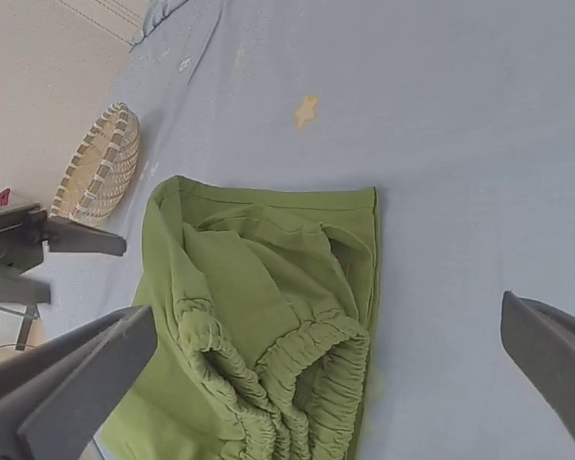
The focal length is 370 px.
[request] Distance of the spot at <107, 338> from the lens (centimetres)? Number only.
[reply] 8.1
[request] What's the straight distance from the spot at <514, 257> over to the spot at <485, 205> (centimetres)? Number only.
[reply] 3.3
[request] Which lies at a shorter distance from the camera: the spot at <53, 140> or the spot at <485, 205>?
[reply] spot at <485, 205>
[request] Estimate how far the spot at <468, 228> lies from the spot at <53, 140> in the physical scene. I need it in centimetres. Number only.
[reply] 361.1
[request] Give an estimate of the distance between the spot at <269, 427> and the spot at <107, 338>. I need it in centimetres. Number only.
[reply] 13.2
